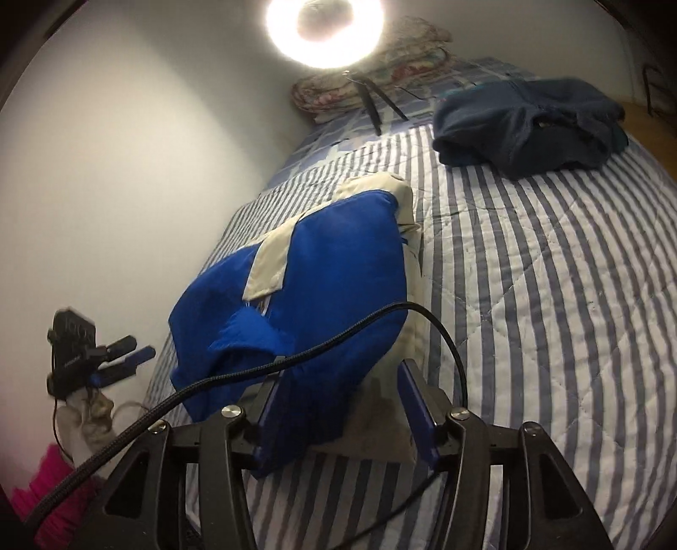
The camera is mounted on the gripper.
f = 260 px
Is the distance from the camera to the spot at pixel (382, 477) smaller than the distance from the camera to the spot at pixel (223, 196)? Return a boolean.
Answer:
true
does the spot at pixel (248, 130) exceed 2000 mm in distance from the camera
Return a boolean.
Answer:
false
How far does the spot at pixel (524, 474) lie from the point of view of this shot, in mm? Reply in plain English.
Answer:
That's 45 mm.
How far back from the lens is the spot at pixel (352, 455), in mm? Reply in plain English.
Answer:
About 166 mm.
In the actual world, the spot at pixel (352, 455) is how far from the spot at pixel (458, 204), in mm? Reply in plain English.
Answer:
~272 mm
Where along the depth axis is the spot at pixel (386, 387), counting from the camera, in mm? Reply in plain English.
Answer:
Looks like 177 mm.
